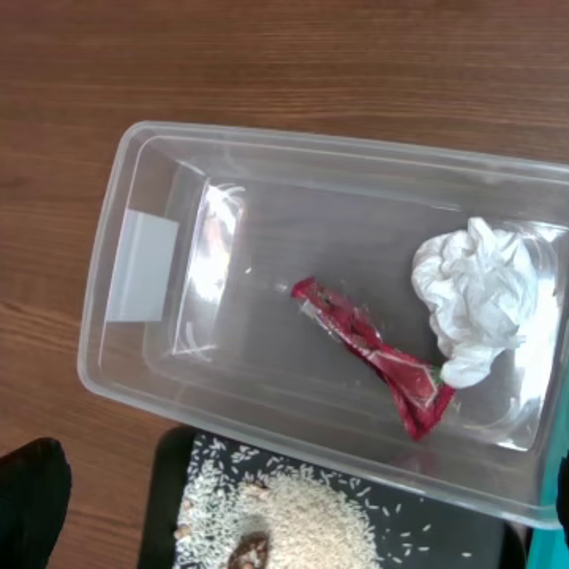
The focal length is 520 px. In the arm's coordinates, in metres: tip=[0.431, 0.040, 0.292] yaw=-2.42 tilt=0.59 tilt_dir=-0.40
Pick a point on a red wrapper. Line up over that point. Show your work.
Red wrapper: pixel (421, 395)
Spot straight below the gripper: (422, 362)
Offset right in the picture ≈ -0.001 m
Offset up in the picture ≈ -0.023 m
Picture right, in the arm's axes = (cos(yaw), sin(yaw)) = (cos(-2.42), sin(-2.42)) = (-0.751, -0.661)
Picture up, in the arm's axes = (-sin(yaw), cos(yaw)) = (0.661, -0.751)
Move = offset right * picture right + offset up * picture up = -0.001 * (-0.751, -0.661) + (-0.023) * (0.661, -0.751) = (-0.014, 0.018) m
Goal = tip + move = (0.431, 0.040) + (-0.014, 0.018) = (0.417, 0.058) m
Length of the move = sqrt((-0.014)^2 + 0.018^2) = 0.023 m
Lined up already (within 0.02 m)? 0.023 >= 0.02, so no
